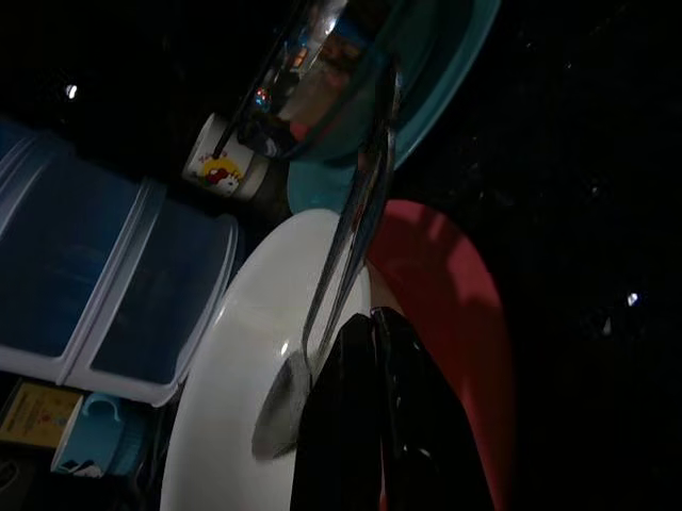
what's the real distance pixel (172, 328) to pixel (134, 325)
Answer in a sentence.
Measured in 3D, the distance from pixel (172, 328) to pixel (134, 325) is 3.7 cm.
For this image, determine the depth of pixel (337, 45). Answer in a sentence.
Seen from the camera, pixel (337, 45) lies at a depth of 22.1 cm.
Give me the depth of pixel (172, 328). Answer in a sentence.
Relative to the camera, pixel (172, 328) sits at a depth of 45.6 cm.
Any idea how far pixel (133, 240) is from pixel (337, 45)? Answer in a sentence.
The real-world distance between pixel (133, 240) and pixel (337, 45) is approximately 28.5 cm.
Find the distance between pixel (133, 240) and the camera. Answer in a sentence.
Seen from the camera, pixel (133, 240) lies at a depth of 40.6 cm.
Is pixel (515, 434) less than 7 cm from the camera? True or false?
False
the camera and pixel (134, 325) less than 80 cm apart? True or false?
True
